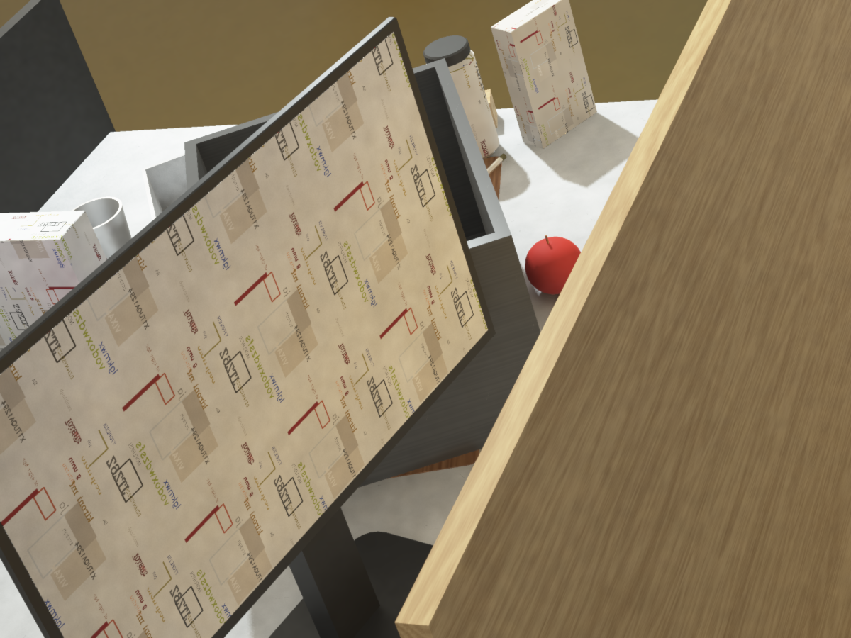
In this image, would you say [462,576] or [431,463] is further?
[431,463]

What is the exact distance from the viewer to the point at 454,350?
155.8cm

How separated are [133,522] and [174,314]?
15.5 centimetres

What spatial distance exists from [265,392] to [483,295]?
11.40 inches

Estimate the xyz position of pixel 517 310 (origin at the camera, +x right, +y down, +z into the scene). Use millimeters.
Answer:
(85, -8, 1619)

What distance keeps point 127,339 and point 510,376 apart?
508 millimetres

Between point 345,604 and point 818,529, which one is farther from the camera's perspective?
point 818,529

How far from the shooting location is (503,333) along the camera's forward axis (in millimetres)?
1630

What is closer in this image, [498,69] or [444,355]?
[444,355]

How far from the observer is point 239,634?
5.173 ft

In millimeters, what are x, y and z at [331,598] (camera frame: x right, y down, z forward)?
(-80, 237, 1486)

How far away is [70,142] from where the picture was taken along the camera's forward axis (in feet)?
8.057

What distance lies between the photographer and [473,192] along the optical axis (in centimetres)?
198.6

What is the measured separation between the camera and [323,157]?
1.383 metres

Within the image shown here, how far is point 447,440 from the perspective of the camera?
168.6 cm

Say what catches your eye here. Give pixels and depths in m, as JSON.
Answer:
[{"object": "box", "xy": [544, 70], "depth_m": 2.107}]

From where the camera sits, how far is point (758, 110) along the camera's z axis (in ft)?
4.853

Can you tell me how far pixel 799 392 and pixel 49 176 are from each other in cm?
121.4
